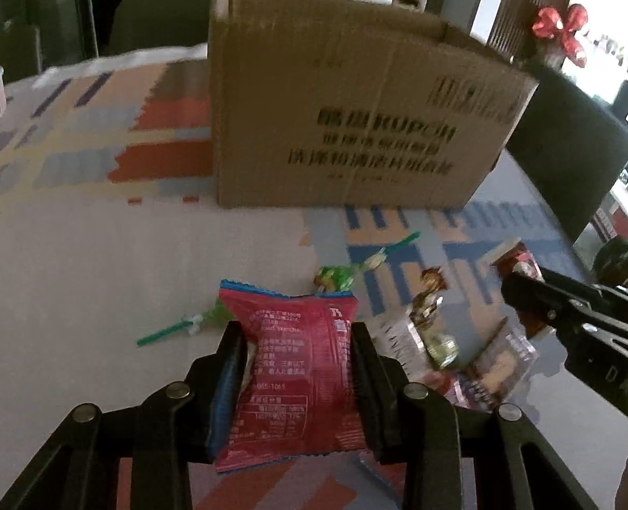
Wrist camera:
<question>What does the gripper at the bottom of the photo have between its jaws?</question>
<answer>It has a pink-red packet with white printing between its jaws.</answer>
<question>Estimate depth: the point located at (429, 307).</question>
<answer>0.200 m</answer>
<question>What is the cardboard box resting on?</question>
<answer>The cardboard box is on the table covered with a patterned cloth.</answer>
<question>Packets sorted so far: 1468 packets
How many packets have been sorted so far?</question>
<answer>1468 packets</answer>
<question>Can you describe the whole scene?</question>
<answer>A table covered with a patterned cloth holds a cardboard box and several small wrapped snacks or candies. In the foreground, a black gripper has a pink-red packet between its jaws, and part of another black gripper shows at the right. Dark chairs and a shiny red decoration are visible in the background.</answer>
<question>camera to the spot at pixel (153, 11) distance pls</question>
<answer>0.496 m</answer>
